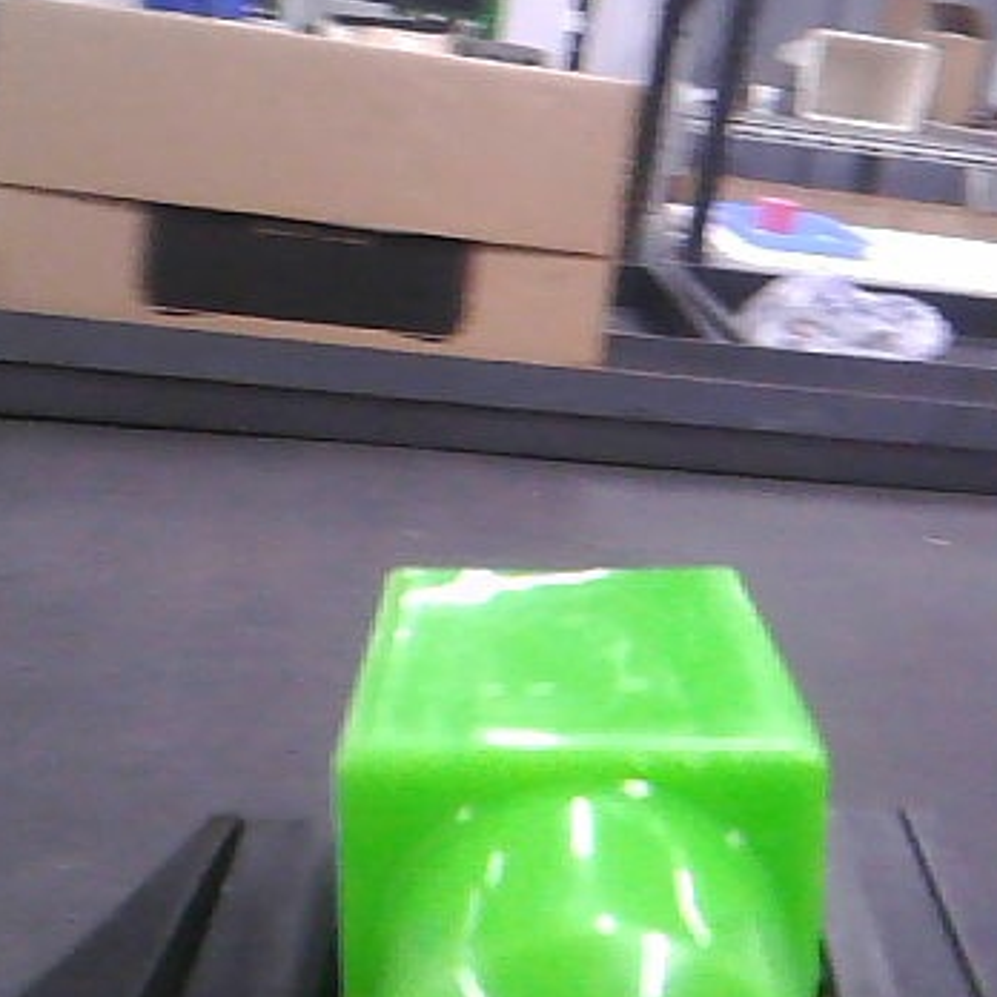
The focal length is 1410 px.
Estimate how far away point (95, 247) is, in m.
0.982
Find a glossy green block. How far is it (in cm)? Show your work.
Location: (583, 760)
Edges: (341, 916), (819, 908)
Span in pixels = √((819 - 341)² + (916 - 908)²) = 478 px
Actual span ≈ 3.3 cm
Distance from the camera = focal length · actual span / span in pixels = 1410 · 3.3 / 478 = 9.7 cm
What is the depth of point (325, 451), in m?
1.021
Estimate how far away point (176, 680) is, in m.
0.701
